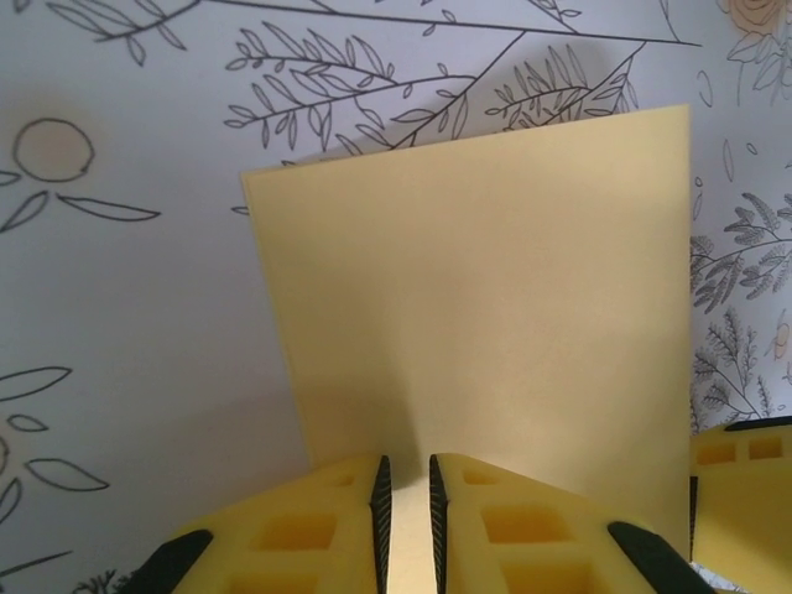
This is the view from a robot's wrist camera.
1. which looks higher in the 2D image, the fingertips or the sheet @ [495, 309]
The sheet @ [495, 309] is higher in the 2D image.
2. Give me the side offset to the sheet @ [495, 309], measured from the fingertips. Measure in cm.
Roughly 1.8 cm to the right.
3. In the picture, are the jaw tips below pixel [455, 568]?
No.
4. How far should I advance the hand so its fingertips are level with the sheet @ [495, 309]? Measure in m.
The sheet @ [495, 309]: 0.021 m.
